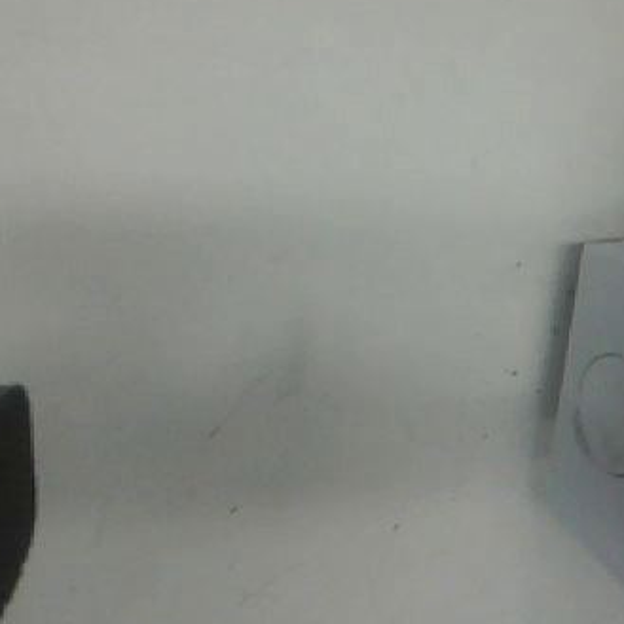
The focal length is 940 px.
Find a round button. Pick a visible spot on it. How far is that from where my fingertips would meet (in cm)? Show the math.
Where the fingertips would meet: pixel (365, 454), depth ≈ 12.0 cm
Round button: pixel (611, 416), depth ≈ 29.2 cm
Ahead = object depth − fingertip depth = 29.2 − 12.0 = 17.2 cm
Right of the fingertips ≈ 7.6 cm
Down from the fingertips ≈ 3.3 cm
Distance = √(ahead² + right² + down²) = √(17.2² + 7.6² + 3.3²) = 19.1 cm
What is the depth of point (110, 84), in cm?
26.3
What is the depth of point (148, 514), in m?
0.294
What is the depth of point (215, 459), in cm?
29.8
